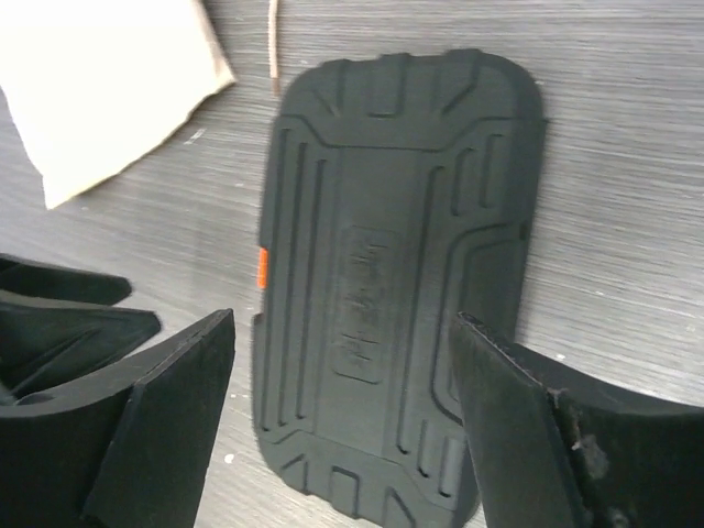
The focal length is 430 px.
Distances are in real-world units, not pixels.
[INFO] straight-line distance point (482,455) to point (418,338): 9.5 cm.
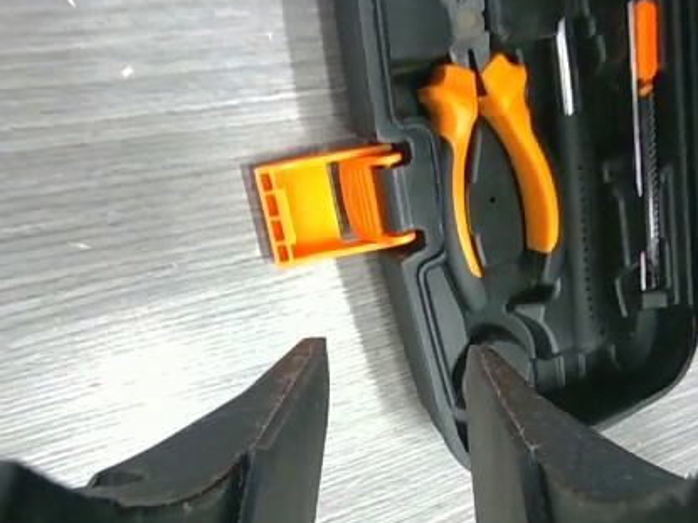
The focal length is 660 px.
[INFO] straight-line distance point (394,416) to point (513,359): 5.6 cm.
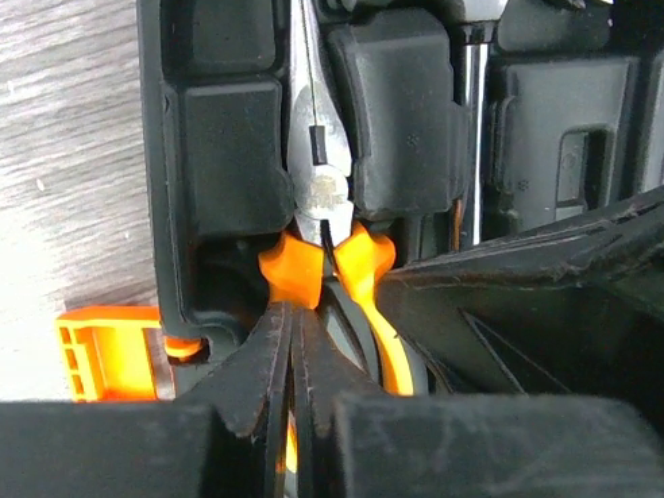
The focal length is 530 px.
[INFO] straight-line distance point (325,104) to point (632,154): 9.2 cm.
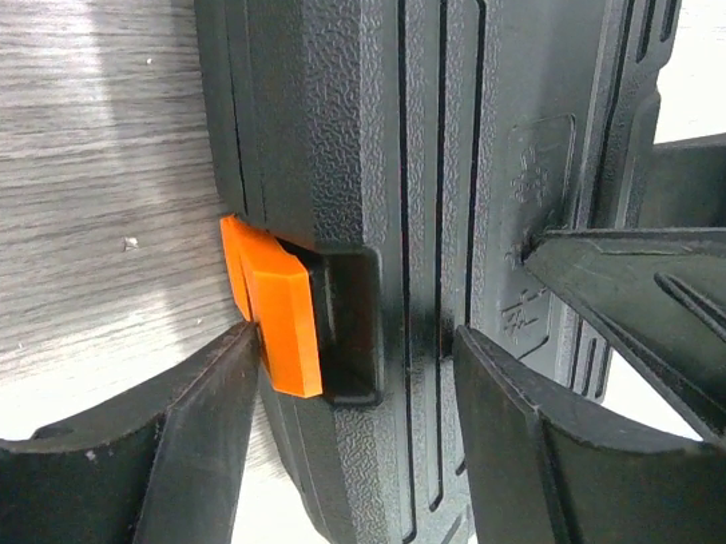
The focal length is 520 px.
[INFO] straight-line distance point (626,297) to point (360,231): 8.7 cm.
